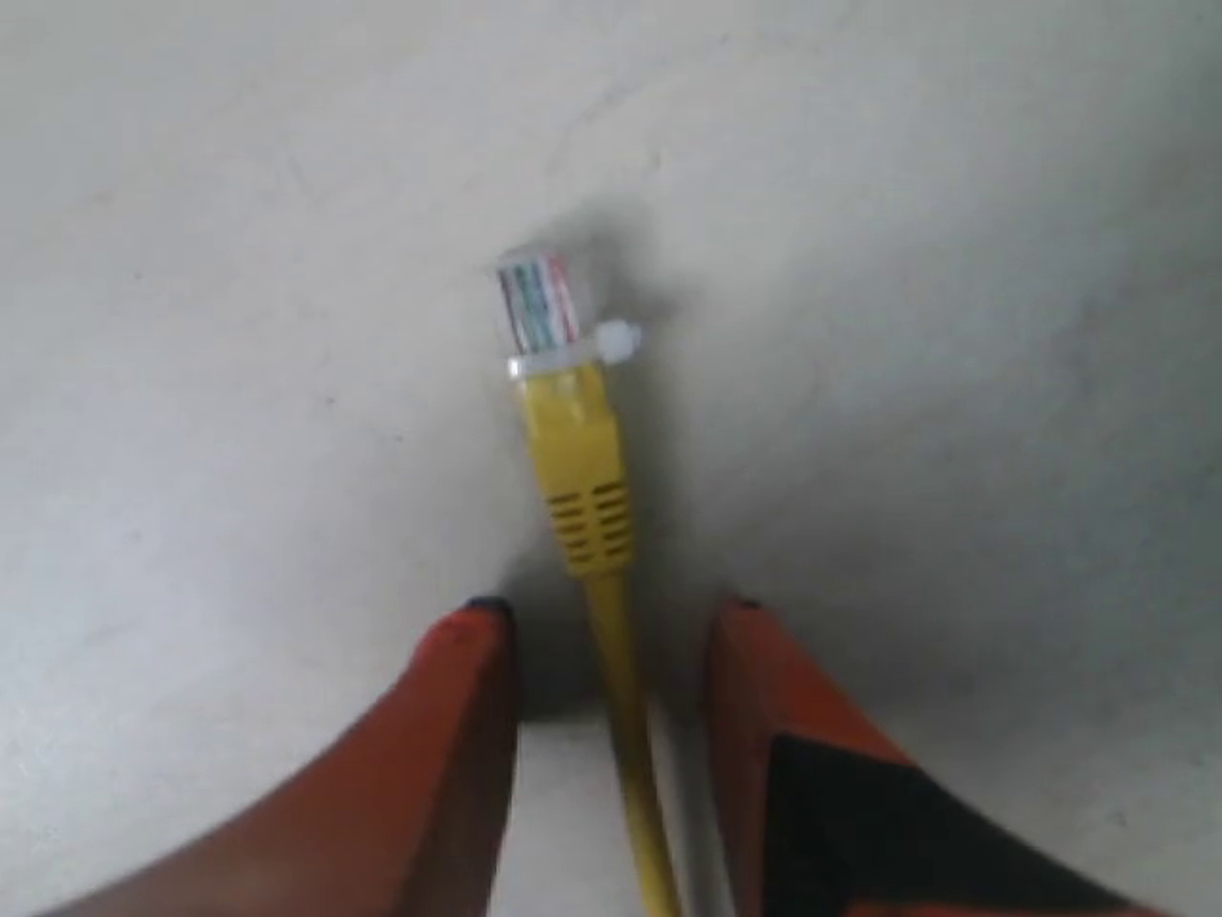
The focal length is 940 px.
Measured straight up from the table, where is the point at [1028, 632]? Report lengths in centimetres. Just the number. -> 0.0
